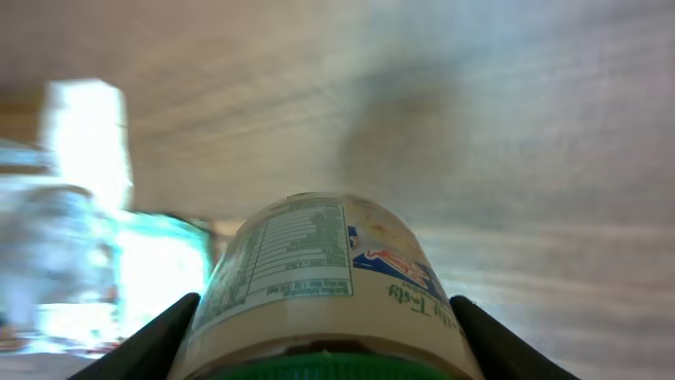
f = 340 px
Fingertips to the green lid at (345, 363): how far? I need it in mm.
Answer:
39 mm
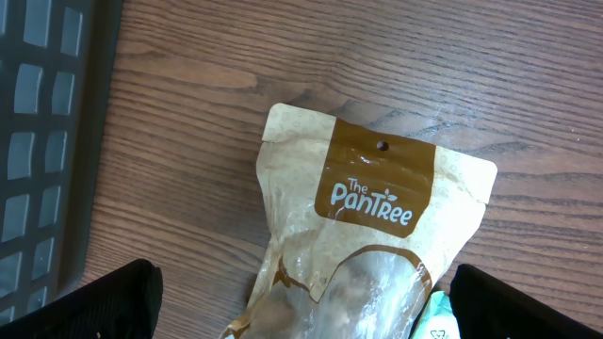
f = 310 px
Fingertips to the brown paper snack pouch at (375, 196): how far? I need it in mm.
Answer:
101 mm
